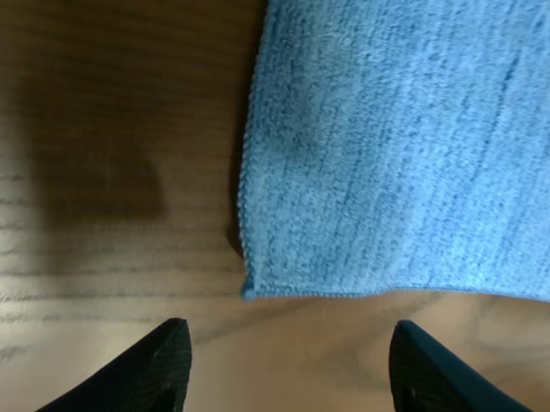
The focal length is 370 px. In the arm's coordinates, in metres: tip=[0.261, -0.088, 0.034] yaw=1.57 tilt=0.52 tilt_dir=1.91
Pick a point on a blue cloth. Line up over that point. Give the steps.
Blue cloth: at (448, 137)
Spot straight below the gripper: (222, 266)
Gap right in the image ≈ 0.107 m
Gap up in the image ≈ 0.042 m
Image right, in the arm's axes = (cos(yaw), sin(yaw)) = (cos(1.57), sin(1.57)) = (0.001, 1.000)
Image up, in the arm's axes = (-sin(yaw), cos(yaw)) = (-1.000, 0.001)
Move = gap right × image right + gap up × image up = 0.107 × (0.001, 1.000) + 0.042 × (-1.000, 0.001) = (-0.042, 0.107) m
New position = tip + move = (0.261, -0.088) + (-0.042, 0.107) = (0.219, 0.019) m
Length of the move = √((-0.042)² + 0.107²) = 0.115 m
Lined up before moving (within 0.02 m)? 0.115 ≥ 0.02, so no
